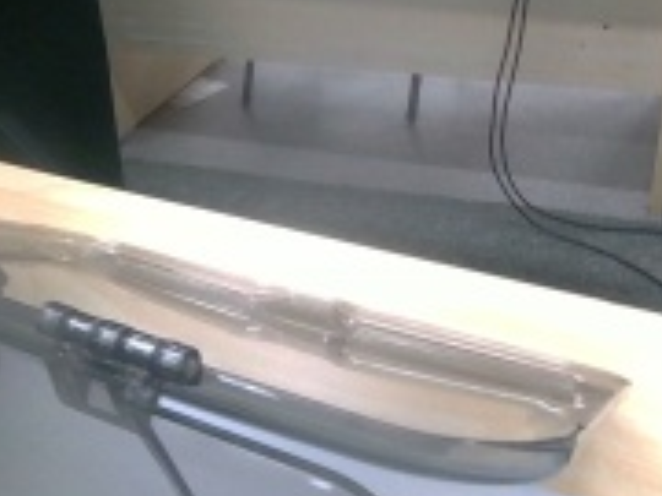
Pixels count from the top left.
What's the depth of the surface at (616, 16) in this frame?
I'd estimate 1.21 m.
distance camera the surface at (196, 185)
About 1.65 m.
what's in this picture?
a clear plastic-looking piece with a dark grey rim and a small ribbed metallic part sits over a light wood surface, with a floor and some black cables behind it.
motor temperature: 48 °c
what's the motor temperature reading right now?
48 °c
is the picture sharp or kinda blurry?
kinda blurry and low-res
